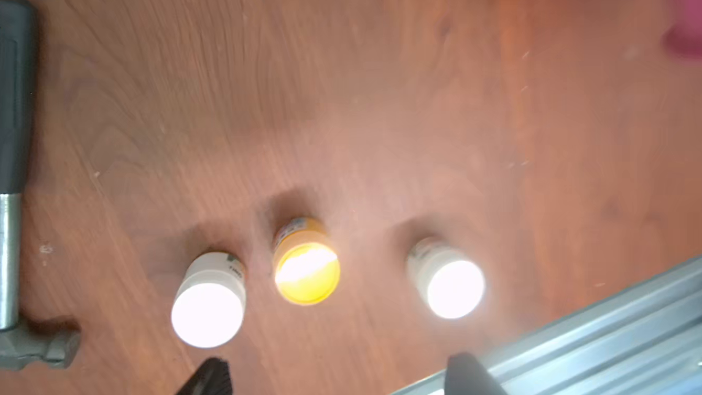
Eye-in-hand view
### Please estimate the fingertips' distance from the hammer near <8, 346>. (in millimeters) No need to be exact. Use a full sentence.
Right now, the hammer near <8, 346> is 186mm from the gripper tips.

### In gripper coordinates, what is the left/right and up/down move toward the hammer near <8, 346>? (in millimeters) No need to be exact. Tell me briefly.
It's 165mm left and 65mm down.

